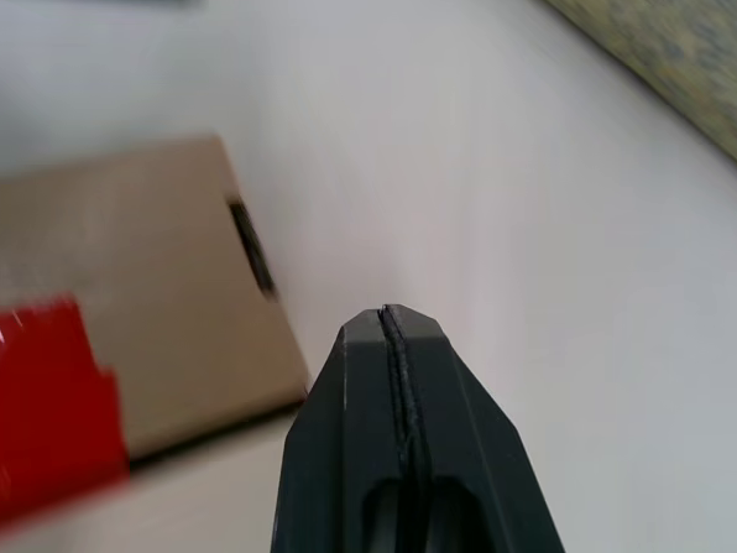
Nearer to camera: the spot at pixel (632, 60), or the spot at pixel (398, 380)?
the spot at pixel (398, 380)
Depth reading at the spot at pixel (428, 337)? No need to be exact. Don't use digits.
three inches
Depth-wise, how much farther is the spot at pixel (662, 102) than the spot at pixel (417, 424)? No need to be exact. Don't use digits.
nine inches
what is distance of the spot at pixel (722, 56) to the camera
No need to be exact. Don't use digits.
ten inches
